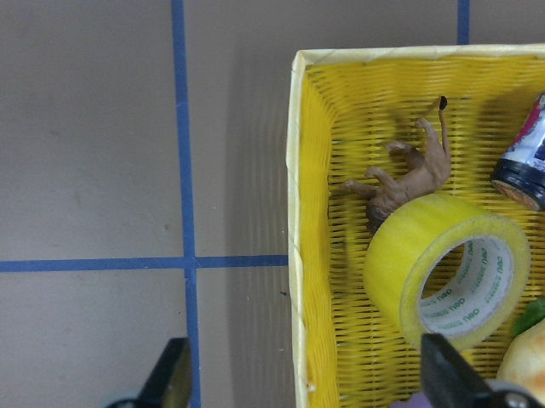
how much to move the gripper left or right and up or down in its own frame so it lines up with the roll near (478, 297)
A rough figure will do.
Right: 147 mm and down: 29 mm.
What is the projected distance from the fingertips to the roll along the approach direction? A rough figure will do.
145 mm.
